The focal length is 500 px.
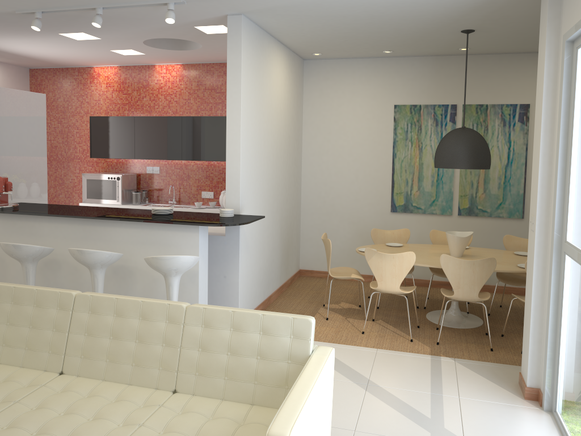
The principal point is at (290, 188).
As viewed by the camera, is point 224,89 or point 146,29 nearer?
point 146,29

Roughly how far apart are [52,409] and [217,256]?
100 inches

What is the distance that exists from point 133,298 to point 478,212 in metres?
5.09

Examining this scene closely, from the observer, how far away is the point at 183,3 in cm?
457

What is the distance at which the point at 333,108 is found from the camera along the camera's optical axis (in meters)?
7.24

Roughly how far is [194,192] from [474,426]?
18.0ft

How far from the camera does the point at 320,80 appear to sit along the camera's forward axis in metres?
7.27

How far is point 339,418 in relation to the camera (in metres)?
3.51

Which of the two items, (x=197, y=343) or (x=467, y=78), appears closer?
(x=197, y=343)

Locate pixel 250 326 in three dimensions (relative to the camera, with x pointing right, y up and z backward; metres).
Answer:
(-0.23, -0.79, -2.89)

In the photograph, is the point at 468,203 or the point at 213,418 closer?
the point at 213,418

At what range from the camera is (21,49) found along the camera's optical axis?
6940 mm

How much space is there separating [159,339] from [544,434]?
2622mm

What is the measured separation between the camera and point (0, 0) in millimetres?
4629

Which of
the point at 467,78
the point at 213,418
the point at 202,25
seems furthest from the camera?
the point at 467,78

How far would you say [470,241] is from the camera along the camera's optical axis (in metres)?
6.22

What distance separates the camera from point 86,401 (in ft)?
9.18

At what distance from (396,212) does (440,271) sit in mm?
1226

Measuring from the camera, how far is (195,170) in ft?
25.9

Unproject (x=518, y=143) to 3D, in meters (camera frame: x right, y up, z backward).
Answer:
(3.00, 0.59, -6.59)

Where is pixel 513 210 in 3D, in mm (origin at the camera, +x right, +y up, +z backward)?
(2955, -299, -6665)

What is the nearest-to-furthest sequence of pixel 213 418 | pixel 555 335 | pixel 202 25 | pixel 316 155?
pixel 213 418, pixel 555 335, pixel 202 25, pixel 316 155

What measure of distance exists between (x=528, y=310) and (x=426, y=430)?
1251 millimetres
